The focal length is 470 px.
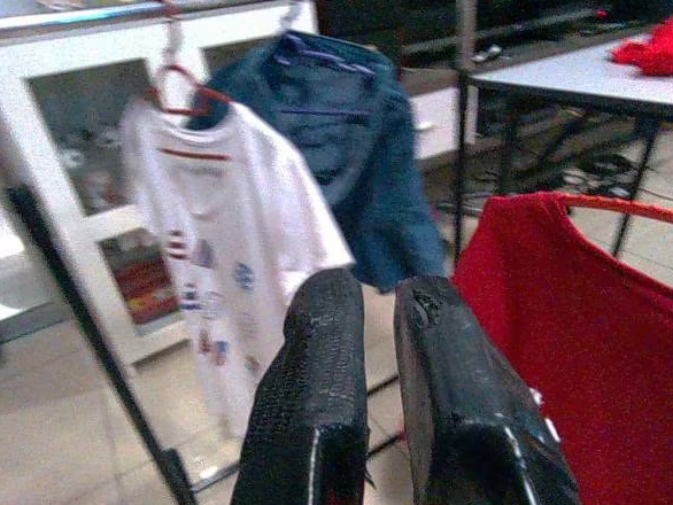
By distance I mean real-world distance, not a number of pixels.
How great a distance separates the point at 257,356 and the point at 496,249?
19.27 inches

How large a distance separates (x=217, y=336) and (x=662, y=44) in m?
0.900

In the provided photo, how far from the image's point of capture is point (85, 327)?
0.622m

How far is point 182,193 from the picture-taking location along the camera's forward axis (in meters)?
0.657

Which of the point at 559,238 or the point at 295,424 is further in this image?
the point at 559,238

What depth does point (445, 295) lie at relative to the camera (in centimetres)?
8.0

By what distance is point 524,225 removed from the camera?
1.148 ft

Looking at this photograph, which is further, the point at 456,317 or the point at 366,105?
the point at 366,105

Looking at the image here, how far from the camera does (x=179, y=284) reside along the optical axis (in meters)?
0.717

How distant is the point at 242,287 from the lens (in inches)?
27.55

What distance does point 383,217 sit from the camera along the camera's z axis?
708mm

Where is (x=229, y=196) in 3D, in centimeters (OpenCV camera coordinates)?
(-14.4, -7.4, 62.8)

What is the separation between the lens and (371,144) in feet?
2.083

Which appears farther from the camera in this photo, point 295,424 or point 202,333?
point 202,333

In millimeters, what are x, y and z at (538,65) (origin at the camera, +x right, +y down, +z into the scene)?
(405, -374, 932)

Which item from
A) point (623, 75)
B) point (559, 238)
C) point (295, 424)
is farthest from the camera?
point (623, 75)

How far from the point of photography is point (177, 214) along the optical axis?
0.668m

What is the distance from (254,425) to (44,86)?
3.614 feet

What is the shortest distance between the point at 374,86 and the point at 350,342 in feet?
1.997

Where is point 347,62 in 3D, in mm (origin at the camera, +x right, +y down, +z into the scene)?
(16, -266, 654)

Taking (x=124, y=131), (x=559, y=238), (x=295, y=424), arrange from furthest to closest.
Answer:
(x=124, y=131), (x=559, y=238), (x=295, y=424)

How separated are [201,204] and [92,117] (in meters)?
0.563

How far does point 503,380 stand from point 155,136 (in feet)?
2.120
